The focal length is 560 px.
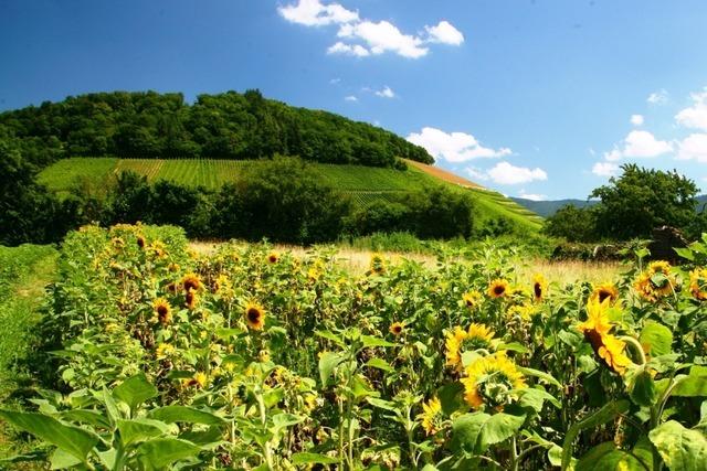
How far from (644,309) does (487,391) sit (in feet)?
5.66

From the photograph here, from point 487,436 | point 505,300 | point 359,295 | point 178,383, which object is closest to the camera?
point 487,436

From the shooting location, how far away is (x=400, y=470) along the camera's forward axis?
5.16 feet

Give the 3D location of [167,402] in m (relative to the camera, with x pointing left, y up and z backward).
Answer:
(1.26, -1.13, -3.77)

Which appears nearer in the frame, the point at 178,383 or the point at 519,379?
the point at 519,379

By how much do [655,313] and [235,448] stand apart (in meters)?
2.10

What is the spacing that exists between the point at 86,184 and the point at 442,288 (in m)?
48.7

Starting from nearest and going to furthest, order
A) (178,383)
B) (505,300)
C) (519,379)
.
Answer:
(519,379), (178,383), (505,300)

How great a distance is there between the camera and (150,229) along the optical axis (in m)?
19.1

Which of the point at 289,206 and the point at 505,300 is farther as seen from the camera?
the point at 289,206

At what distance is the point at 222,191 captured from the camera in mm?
43312

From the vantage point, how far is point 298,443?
3453mm

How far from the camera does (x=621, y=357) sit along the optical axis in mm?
1162

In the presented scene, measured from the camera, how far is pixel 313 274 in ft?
18.8

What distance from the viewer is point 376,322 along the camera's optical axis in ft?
13.5

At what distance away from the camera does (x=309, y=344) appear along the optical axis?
15.9 ft

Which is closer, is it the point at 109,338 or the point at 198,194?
the point at 109,338

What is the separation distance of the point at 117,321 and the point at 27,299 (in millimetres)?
7421

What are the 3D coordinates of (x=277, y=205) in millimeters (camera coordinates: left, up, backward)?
(5868, 2313, -43219)

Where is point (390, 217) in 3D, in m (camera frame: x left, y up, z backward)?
(-2.89, 1.38, -43.53)

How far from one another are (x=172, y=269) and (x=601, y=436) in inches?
177

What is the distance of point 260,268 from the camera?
284 inches

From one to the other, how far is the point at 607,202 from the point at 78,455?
36.2 m
